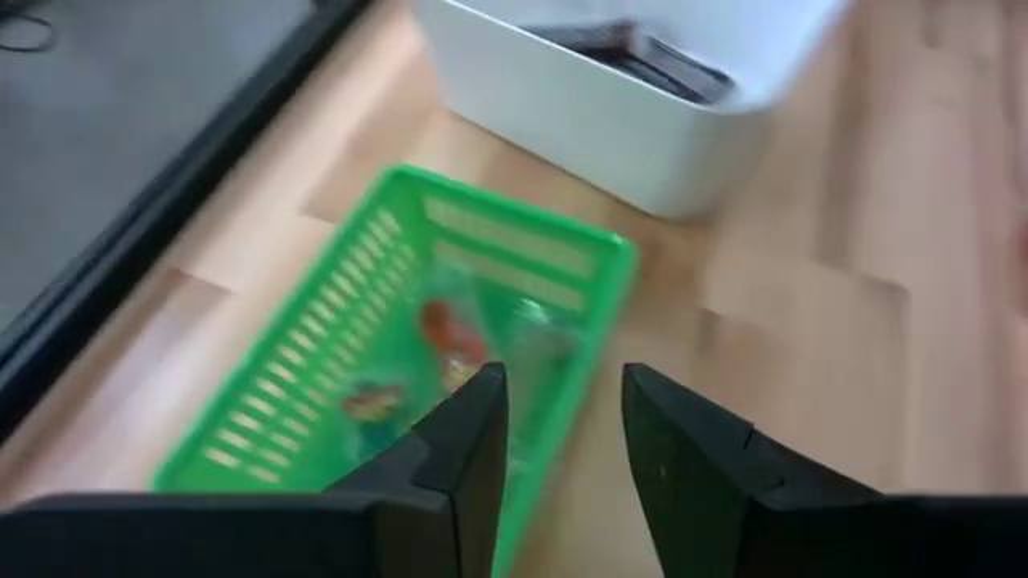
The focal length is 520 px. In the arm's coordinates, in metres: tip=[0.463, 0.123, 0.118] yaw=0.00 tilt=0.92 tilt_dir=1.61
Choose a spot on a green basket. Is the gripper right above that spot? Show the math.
Green basket: pixel (403, 370)
Spot straight below the gripper: (561, 497)
Offset right in the picture ≈ -0.067 m
Offset up in the picture ≈ 0.052 m
Picture right, in the arm's axes = (cos(yaw), sin(yaw)) = (cos(0.00), sin(0.00)) = (1.000, 0.000)
Picture up, in the arm's axes = (-sin(yaw), cos(yaw)) = (0.000, 1.000)
Move = offset right × picture right + offset up × picture up = -0.067 × (1.000, 0.000) + 0.052 × (0.000, 1.000) = (-0.067, 0.052) m
Goal = tip + move = (0.463, 0.123) + (-0.067, 0.052) = (0.396, 0.175) m
Distance to move = √((-0.067)² + 0.052²) = 0.085 m
Lined up (within 0.02 m)? 0.085 ≥ 0.02, so no
